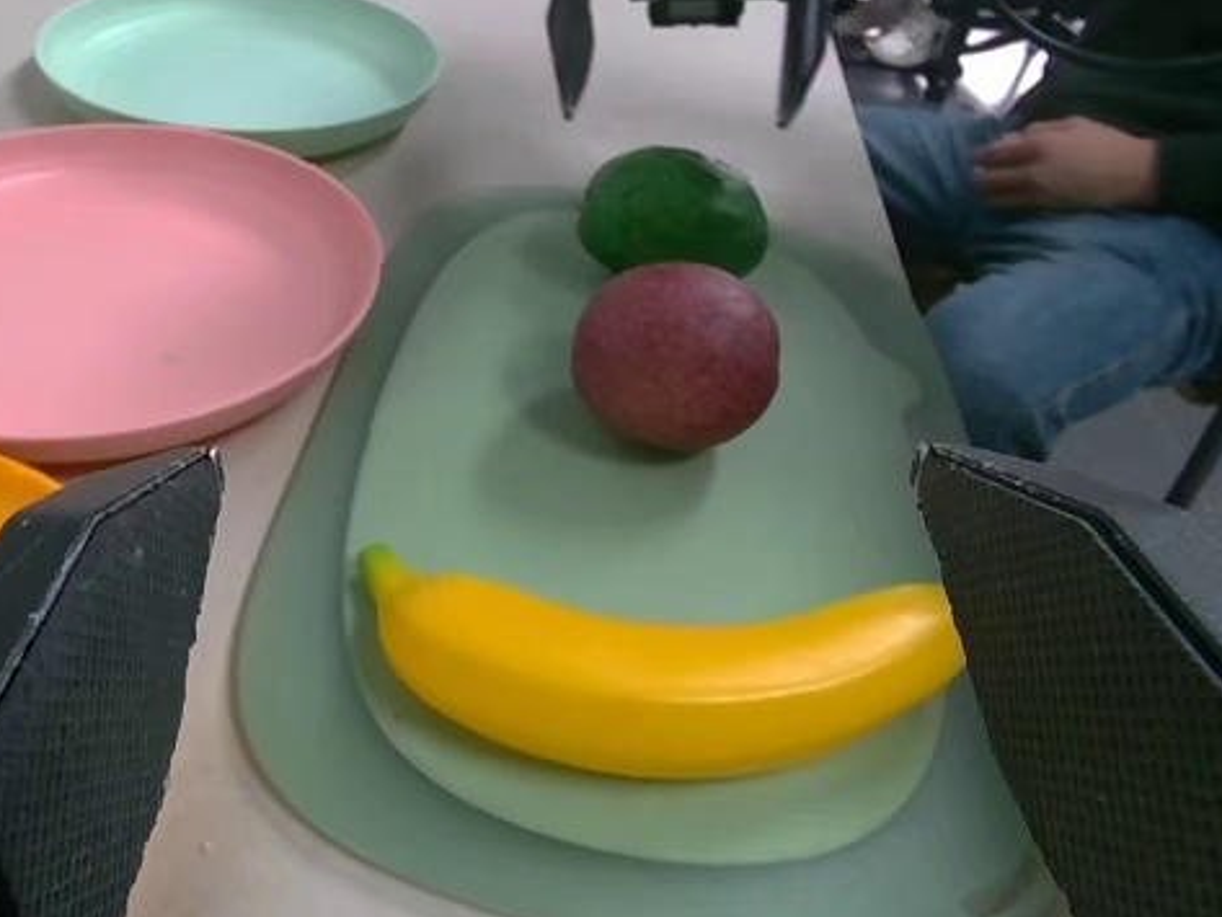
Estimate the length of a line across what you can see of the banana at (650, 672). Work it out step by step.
True size ≈ 13.3 cm
Edge pixels: (387, 655), (936, 691)
Size in pixels = √((936 − 387)² + (691 − 655)²) = 550 px
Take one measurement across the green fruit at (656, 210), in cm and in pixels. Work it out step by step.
True size ≈ 7.0 cm
Edge pixels: (582, 209), (763, 212)
Size in pixels = √((763 − 582)² + (212 − 209)²) = 181 px
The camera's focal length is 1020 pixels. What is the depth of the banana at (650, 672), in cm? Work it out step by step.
Distance from the camera = focal length × true size ÷ size in pixels = 1020 × 13.3 ÷ 550 = 24.7 cm
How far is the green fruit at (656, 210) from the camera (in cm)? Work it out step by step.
Distance from the camera = focal length × true size ÷ size in pixels = 1020 × 7.0 ÷ 181 = 39.4 cm
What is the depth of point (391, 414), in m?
0.322
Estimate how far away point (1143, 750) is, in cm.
6.7
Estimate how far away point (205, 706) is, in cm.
23.7
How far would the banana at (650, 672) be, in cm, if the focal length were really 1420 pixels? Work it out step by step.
Distance from the camera = focal length × true size ÷ size in pixels = 1420 × 13.3 ÷ 550 = 34.3 cm
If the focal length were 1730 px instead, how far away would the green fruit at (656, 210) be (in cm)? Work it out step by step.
Distance from the camera = focal length × true size ÷ size in pixels = 1730 × 7.0 ÷ 181 = 66.9 cm
